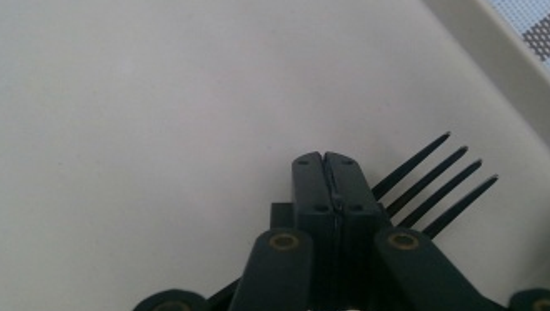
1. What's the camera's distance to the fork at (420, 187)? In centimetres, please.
11.1 cm
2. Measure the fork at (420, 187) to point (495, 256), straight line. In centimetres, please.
3.1 cm
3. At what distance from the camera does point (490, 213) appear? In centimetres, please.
10.9 cm
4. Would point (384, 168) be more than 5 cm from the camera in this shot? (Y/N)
Y
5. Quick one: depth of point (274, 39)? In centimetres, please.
12.0 cm
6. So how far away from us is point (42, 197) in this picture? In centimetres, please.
11.8 cm
